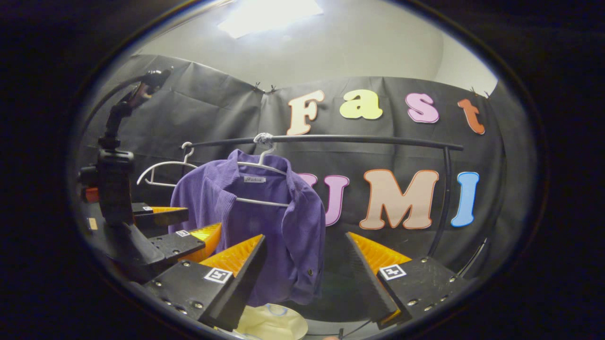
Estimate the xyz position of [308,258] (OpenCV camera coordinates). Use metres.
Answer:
(0.015, 0.270, 0.365)

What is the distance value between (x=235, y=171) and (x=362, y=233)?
0.605m

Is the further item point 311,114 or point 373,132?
point 311,114

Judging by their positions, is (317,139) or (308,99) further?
(308,99)

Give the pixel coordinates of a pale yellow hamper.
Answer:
(274, 323)

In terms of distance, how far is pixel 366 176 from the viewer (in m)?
0.619

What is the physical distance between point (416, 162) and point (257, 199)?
0.663 metres

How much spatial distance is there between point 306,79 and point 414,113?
93.8cm

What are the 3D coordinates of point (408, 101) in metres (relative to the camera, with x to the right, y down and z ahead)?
(0.596, -0.468, 0.607)

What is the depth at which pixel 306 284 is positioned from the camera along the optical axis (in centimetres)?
33.9

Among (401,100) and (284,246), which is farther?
(401,100)

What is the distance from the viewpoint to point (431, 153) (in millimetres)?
506

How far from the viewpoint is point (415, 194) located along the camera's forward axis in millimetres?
514

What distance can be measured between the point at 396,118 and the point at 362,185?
1.458ft

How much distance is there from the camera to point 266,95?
3.824ft

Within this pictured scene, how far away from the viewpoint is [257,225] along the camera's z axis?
1.148 feet

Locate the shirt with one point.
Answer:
[264, 222]

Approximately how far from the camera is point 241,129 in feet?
3.051

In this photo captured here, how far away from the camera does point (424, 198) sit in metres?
0.491
